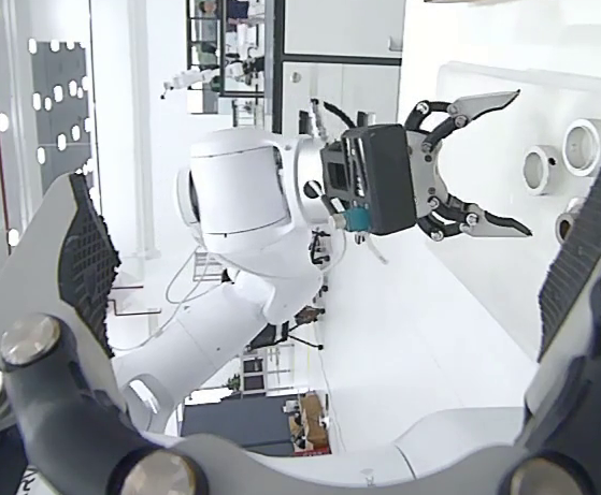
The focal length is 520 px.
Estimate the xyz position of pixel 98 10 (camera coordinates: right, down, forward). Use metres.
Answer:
(-2.349, -2.647, 5.656)

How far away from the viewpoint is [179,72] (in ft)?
19.27

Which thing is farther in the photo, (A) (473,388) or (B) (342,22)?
(A) (473,388)

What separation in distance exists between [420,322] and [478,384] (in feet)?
2.28

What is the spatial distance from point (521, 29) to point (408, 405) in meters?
2.98

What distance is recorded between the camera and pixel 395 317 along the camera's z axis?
11.065ft

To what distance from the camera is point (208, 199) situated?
444 mm

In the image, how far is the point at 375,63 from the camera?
1120mm

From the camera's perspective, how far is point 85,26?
19.041ft

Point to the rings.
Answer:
(586, 145)

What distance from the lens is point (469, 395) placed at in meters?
2.40

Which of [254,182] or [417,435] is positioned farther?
[417,435]

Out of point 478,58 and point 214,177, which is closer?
point 214,177

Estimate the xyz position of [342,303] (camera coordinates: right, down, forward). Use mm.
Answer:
(308, 474, 4566)

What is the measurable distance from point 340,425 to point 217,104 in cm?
357.9

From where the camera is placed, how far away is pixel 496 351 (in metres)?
2.10

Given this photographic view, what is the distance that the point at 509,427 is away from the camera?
51.1cm

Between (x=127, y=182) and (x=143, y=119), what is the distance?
79.6cm
